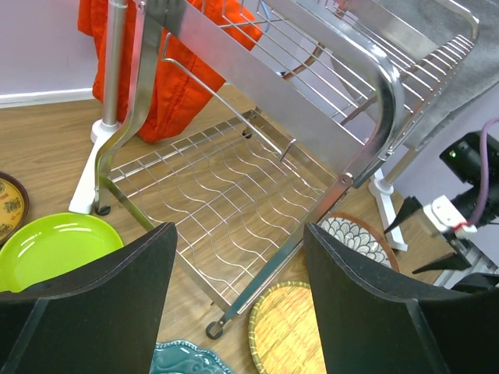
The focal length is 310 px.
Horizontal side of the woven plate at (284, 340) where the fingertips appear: left
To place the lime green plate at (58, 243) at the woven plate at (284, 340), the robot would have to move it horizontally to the right in the image.
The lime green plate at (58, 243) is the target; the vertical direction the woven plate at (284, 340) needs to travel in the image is up.
